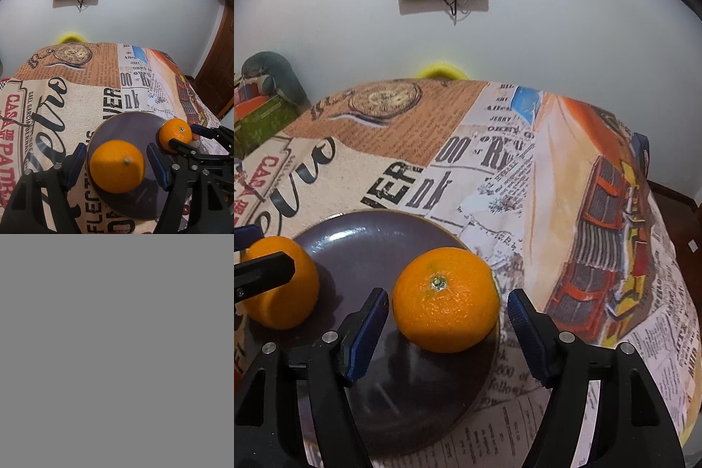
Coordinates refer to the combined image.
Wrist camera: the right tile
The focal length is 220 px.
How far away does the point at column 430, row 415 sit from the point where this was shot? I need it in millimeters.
96 millimetres
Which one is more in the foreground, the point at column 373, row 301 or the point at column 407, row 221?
the point at column 373, row 301
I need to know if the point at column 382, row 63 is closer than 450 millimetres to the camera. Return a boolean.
false
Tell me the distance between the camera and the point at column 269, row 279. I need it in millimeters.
77 millimetres
